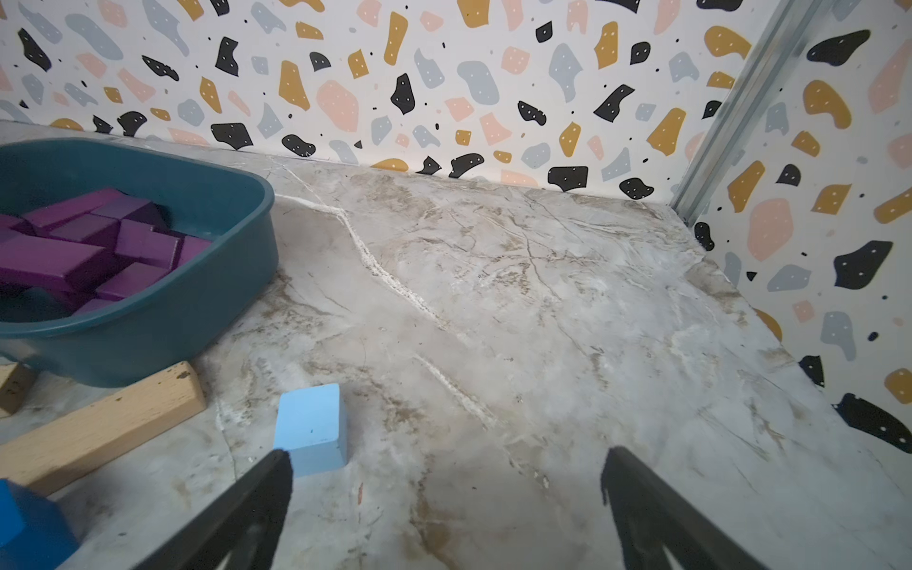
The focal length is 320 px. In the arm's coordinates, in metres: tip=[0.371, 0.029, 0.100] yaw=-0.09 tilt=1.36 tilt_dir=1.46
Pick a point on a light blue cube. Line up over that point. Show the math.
Light blue cube: at (310, 427)
Spot straight below the gripper: (437, 552)
Offset right in the image ≈ -0.063 m
Offset up in the image ≈ 0.035 m
Image right, in the arm's axes = (cos(yaw), sin(yaw)) = (cos(-0.09), sin(-0.09)) = (0.996, -0.090)
Image up, in the arm's axes = (-sin(yaw), cos(yaw)) = (0.090, 0.996)
Move = offset right × image right + offset up × image up = -0.063 × (0.996, -0.090) + 0.035 × (0.090, 0.996) = (-0.060, 0.041) m
Target = tip + move = (0.371, 0.029) + (-0.060, 0.041) = (0.311, 0.070) m
Distance to move = √((-0.060)² + 0.041²) = 0.073 m
Lined up before moving (within 0.02 m)? 0.073 ≥ 0.02, so no
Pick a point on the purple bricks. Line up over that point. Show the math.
Purple bricks: at (86, 251)
Spot straight below the gripper: (437, 552)
Offset right in the image ≈ -0.234 m
Offset up in the image ≈ 0.128 m
Image right, in the arm's axes = (cos(yaw), sin(yaw)) = (cos(-0.09), sin(-0.09)) = (0.996, -0.090)
Image up, in the arm's axes = (-sin(yaw), cos(yaw)) = (0.090, 0.996)
Move = offset right × image right + offset up × image up = -0.234 × (0.996, -0.090) + 0.128 × (0.090, 0.996) = (-0.222, 0.149) m
Target = tip + move = (0.371, 0.029) + (-0.222, 0.149) = (0.149, 0.178) m
Distance to move = √((-0.222)² + 0.149²) = 0.267 m
Lined up before moving (within 0.02 m)? 0.267 ≥ 0.02, so no
